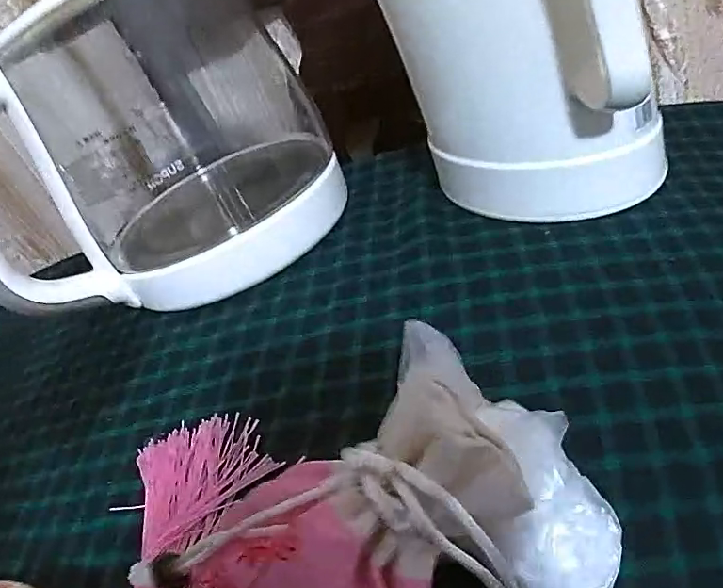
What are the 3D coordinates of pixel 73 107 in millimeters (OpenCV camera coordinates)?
(-131, -99, 249)

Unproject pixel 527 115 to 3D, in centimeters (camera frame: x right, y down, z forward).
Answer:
(7.1, -8.0, 23.7)

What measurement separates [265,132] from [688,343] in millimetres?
210

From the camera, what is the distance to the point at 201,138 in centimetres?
27.2

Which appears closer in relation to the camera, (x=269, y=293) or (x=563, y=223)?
(x=563, y=223)

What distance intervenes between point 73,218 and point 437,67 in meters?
0.19

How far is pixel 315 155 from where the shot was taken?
303 millimetres

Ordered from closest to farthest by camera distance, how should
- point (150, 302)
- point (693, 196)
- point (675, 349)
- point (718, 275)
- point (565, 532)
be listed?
point (565, 532)
point (675, 349)
point (718, 275)
point (693, 196)
point (150, 302)

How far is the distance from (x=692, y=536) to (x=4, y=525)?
279mm

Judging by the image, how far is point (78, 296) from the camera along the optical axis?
11.25 inches

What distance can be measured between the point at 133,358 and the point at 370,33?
35.2 cm

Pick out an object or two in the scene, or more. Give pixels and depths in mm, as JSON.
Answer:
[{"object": "small beige cloth bag", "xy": [453, 440], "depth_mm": 120}]

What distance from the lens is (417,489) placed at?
11.3cm

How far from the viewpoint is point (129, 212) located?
0.28 meters

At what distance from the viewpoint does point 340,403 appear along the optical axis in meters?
0.21

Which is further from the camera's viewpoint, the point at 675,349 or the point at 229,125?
the point at 229,125

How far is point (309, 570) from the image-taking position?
0.348ft

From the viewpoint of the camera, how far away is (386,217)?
30.9cm
